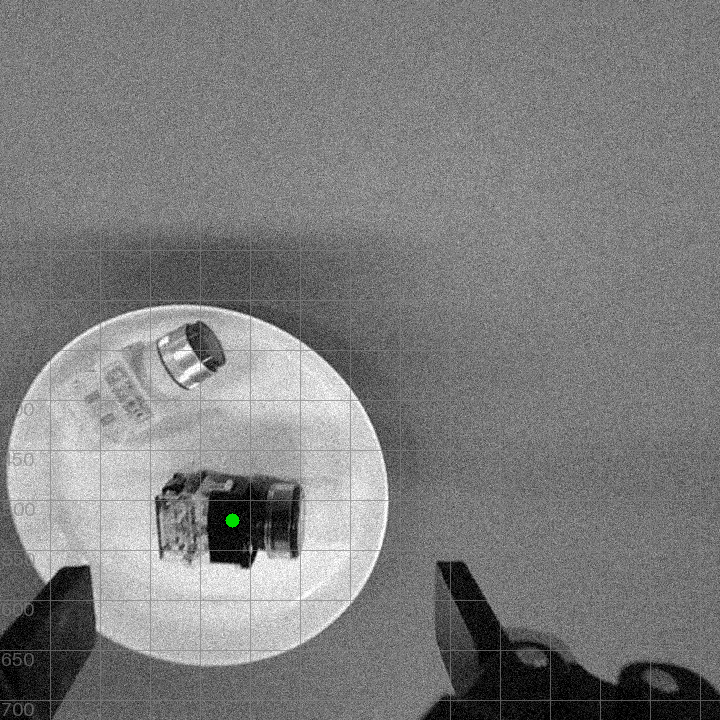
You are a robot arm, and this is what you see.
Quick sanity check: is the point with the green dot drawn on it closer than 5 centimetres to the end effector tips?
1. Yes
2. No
2

